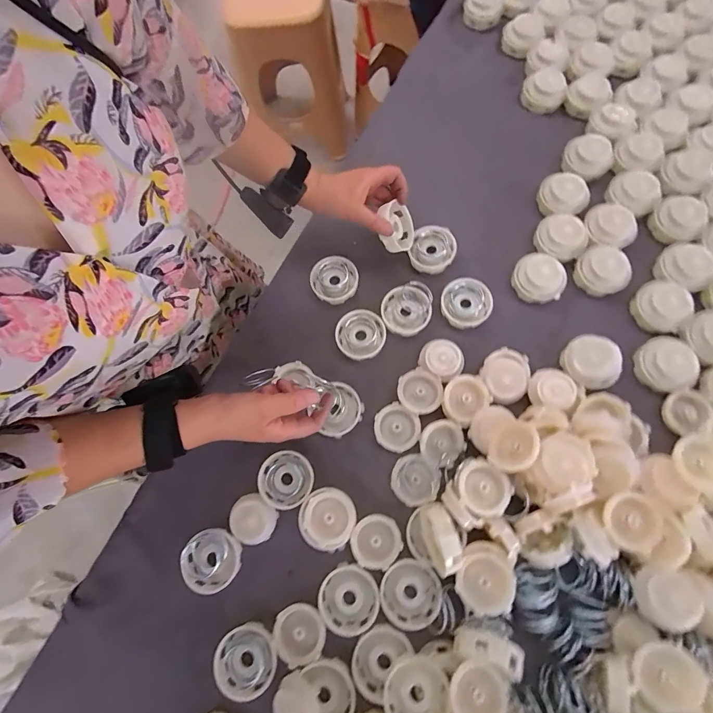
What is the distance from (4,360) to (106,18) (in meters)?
0.194

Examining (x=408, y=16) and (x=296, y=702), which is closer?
(x=296, y=702)

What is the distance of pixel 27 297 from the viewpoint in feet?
0.646

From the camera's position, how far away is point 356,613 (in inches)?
15.15

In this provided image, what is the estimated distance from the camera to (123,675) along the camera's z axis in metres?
0.384

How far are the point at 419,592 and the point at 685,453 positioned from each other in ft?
0.971

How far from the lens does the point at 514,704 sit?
330 mm

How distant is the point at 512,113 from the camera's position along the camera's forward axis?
1.859 feet

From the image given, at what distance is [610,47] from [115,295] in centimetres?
73.5

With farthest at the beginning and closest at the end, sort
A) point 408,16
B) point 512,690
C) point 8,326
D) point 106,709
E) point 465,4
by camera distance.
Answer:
1. point 408,16
2. point 465,4
3. point 106,709
4. point 512,690
5. point 8,326

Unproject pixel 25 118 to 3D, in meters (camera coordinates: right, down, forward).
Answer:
(-0.160, -0.115, 0.179)

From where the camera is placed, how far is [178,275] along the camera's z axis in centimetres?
31.3

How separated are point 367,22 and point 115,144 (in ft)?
3.593

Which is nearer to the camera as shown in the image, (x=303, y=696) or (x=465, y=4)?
(x=303, y=696)

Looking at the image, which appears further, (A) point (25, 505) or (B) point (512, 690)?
(B) point (512, 690)

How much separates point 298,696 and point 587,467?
350 mm

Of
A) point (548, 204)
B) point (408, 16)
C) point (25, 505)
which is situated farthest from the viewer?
point (408, 16)

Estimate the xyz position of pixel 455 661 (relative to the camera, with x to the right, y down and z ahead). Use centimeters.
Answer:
(9.4, 29.1, 35.4)

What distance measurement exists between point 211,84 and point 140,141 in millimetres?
160

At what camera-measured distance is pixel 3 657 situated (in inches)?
27.37

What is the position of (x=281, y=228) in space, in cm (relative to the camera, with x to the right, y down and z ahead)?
(-9.5, -16.3, 47.1)

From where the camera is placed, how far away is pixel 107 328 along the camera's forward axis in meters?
0.247

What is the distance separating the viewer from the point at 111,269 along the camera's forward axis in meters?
0.238
